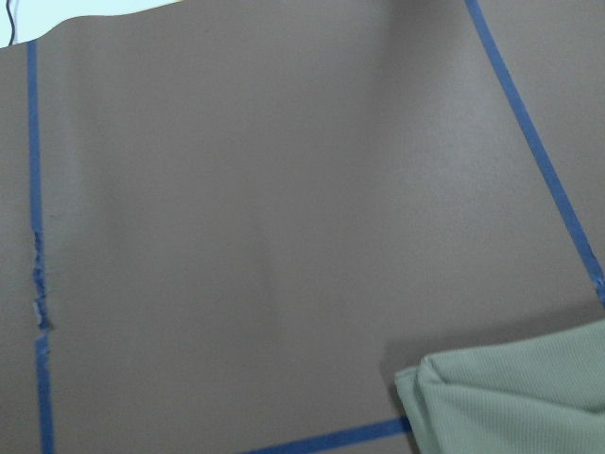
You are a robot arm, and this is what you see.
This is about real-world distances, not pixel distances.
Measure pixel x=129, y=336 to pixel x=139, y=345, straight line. Approx. 0.4 inches.
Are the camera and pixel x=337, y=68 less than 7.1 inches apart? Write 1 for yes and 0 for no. 0
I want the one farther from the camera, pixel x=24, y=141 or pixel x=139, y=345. Pixel x=24, y=141.
